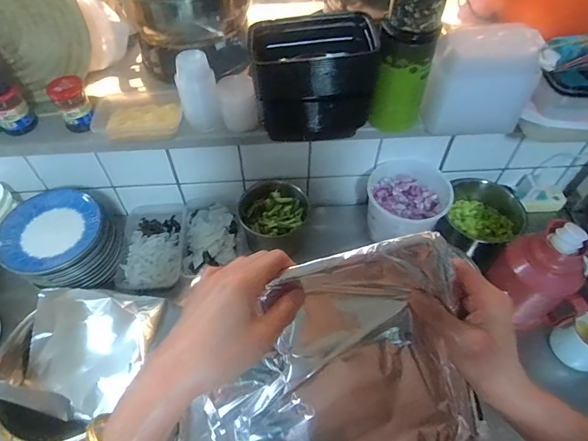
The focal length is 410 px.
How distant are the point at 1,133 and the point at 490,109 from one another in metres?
0.951

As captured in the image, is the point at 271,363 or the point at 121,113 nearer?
the point at 271,363

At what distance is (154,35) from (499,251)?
81.2 cm

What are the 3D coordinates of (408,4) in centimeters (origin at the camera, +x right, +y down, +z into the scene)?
(17.4, -33.0, 63.2)

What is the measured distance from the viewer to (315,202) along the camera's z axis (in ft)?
3.309

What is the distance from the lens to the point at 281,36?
2.246 ft

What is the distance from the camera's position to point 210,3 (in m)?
0.796

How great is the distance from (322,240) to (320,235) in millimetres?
15

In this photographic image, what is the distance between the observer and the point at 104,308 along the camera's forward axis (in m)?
0.767

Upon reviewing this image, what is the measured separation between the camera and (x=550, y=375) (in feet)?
2.864

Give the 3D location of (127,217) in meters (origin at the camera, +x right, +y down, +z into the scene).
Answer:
(-0.396, -0.008, 0.962)

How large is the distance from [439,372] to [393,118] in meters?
0.498

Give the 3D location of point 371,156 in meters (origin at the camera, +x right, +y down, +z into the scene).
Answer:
(0.171, -0.141, 0.917)

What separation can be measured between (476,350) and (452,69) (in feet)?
1.775

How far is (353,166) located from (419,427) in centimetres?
61.2

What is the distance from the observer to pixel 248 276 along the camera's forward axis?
332 mm

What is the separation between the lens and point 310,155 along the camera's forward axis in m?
0.886

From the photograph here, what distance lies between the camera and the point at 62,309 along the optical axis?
78.5cm

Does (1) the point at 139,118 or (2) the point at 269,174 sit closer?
(1) the point at 139,118

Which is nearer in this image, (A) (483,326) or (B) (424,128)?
(A) (483,326)

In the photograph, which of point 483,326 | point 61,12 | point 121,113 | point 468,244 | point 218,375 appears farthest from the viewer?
point 468,244

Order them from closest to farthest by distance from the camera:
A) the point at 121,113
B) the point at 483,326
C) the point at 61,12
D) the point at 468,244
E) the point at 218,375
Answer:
the point at 218,375
the point at 483,326
the point at 61,12
the point at 121,113
the point at 468,244

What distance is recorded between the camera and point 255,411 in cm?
37.6
